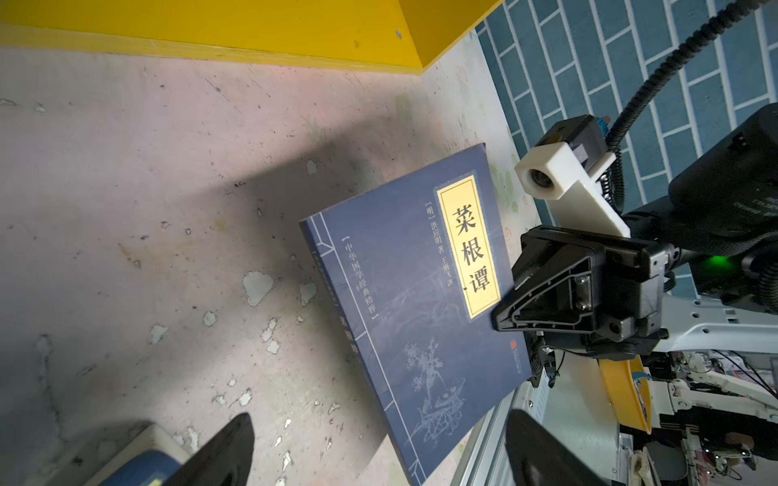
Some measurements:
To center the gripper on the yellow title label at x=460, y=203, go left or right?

The yellow title label at x=460, y=203? right.

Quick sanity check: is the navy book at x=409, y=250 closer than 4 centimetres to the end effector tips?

Nope

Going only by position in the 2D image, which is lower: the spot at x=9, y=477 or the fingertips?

The spot at x=9, y=477 is lower in the 2D image.

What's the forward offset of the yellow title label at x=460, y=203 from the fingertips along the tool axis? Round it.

Looks like 11 centimetres.

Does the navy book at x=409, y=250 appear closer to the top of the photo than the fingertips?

Yep.

